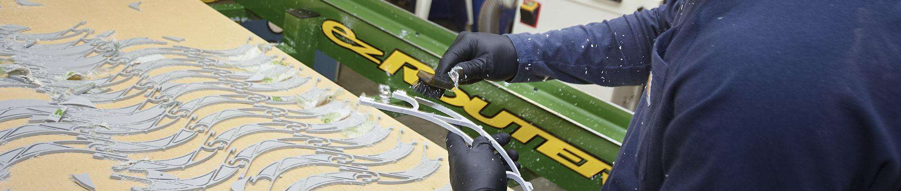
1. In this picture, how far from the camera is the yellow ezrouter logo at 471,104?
137.6 centimeters.
